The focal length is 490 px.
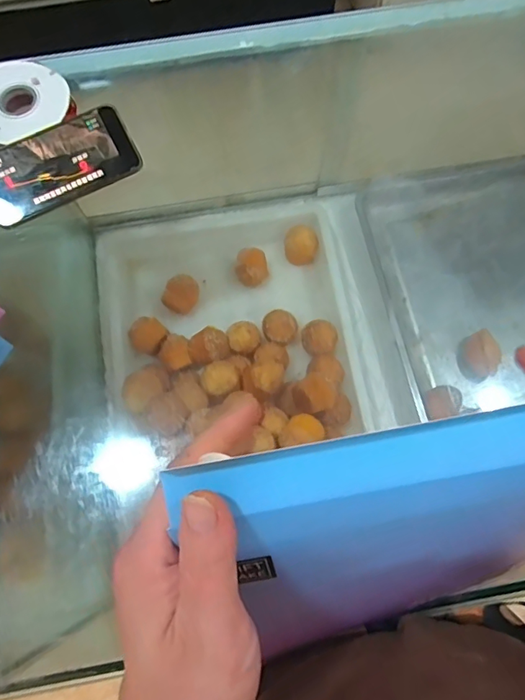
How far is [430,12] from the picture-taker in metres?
0.591

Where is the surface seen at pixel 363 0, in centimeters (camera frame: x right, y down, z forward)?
(36.5, -126.3, 176.3)

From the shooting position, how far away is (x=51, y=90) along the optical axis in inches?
20.77

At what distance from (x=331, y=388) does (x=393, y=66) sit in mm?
1159

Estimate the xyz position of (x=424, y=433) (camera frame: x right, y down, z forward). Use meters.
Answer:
(0.063, 0.033, 0.190)

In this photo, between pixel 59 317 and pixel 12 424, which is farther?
pixel 59 317

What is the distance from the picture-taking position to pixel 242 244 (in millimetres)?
861

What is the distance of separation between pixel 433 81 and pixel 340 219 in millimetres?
789

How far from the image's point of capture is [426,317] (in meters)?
0.836

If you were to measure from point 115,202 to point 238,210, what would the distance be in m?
0.953

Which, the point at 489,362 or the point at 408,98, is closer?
the point at 489,362

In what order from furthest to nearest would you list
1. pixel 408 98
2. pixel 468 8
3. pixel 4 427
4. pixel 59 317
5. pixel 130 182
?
1. pixel 130 182
2. pixel 408 98
3. pixel 59 317
4. pixel 4 427
5. pixel 468 8

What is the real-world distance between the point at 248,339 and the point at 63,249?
0.339 m

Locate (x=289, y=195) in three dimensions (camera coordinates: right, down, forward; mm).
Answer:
(51, -291, 916)

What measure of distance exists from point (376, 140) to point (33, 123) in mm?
1327

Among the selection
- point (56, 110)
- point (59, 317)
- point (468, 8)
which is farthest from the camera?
point (59, 317)

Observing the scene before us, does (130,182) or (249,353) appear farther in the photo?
(130,182)

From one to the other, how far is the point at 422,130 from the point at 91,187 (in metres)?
1.299

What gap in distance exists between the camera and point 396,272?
85.7cm

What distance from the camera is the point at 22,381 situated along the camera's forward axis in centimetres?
71.6

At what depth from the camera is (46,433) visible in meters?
0.730

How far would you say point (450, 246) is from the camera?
2.918 feet

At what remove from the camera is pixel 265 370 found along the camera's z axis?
2.342 feet
